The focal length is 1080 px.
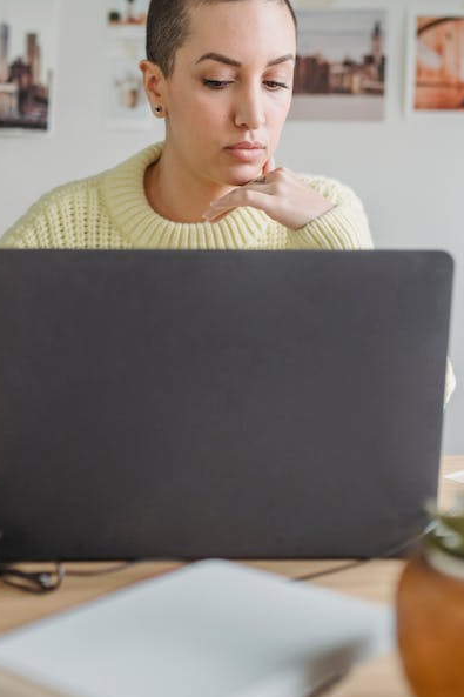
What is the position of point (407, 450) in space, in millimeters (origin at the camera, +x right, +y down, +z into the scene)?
(140, 82, 875)

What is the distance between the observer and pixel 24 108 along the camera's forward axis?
2.70 meters

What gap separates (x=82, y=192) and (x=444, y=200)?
52.3 inches

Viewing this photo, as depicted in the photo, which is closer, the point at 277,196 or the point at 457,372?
the point at 277,196

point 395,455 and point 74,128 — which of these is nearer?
point 395,455

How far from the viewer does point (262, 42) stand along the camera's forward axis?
1.49m

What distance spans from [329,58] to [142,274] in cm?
202

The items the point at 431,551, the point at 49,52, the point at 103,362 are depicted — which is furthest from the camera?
the point at 49,52

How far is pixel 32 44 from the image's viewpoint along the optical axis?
2.68 m

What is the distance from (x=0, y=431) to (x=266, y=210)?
716 millimetres

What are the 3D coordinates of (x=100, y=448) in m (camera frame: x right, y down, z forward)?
(-0.10, 0.08, 0.85)

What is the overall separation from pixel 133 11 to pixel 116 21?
0.16ft

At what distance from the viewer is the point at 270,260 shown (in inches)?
33.1

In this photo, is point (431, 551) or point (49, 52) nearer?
point (431, 551)

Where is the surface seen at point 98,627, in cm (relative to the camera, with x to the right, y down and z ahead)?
(-8, 16, 62)

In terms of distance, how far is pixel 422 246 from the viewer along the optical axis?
2819 mm

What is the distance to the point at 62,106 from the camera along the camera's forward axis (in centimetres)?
271

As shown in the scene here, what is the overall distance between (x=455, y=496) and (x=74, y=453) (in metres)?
0.52

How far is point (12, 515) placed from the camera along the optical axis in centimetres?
88

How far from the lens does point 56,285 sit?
0.84m

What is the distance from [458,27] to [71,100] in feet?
3.26

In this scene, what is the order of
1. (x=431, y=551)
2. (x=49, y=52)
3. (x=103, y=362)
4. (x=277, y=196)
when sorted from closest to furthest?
1. (x=431, y=551)
2. (x=103, y=362)
3. (x=277, y=196)
4. (x=49, y=52)

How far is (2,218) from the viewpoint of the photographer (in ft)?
8.97
